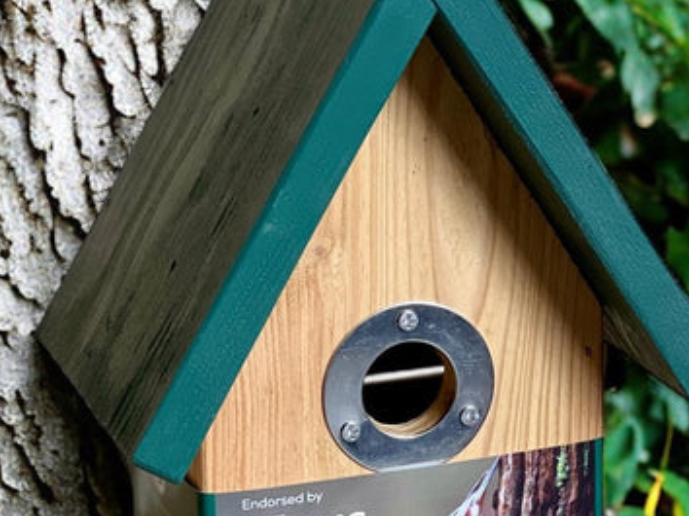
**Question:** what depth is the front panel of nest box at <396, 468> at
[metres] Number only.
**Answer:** 0.796

